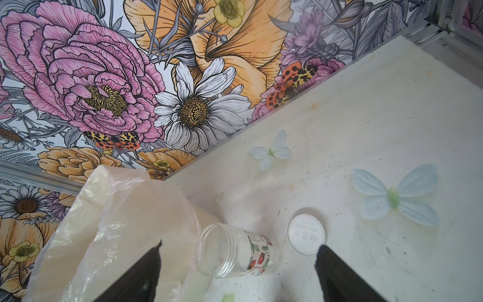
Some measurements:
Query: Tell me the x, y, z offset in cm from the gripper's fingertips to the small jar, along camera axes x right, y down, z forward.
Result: (-0.5, 6.5, 12.6)
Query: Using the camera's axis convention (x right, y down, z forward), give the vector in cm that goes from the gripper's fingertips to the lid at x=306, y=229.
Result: (12.5, 7.1, 21.3)
